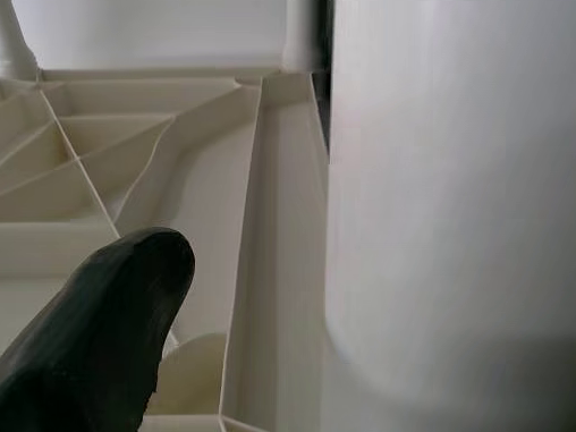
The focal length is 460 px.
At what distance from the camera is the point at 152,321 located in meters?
0.08

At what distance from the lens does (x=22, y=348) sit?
63 mm

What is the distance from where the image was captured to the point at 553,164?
5.5cm

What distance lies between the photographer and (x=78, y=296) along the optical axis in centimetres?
6.8

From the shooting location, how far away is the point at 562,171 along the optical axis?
0.178 feet

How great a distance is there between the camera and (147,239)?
0.09m

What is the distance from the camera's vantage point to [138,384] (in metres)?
0.07

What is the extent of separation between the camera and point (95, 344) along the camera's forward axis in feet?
0.21

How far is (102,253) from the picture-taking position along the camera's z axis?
0.08 meters
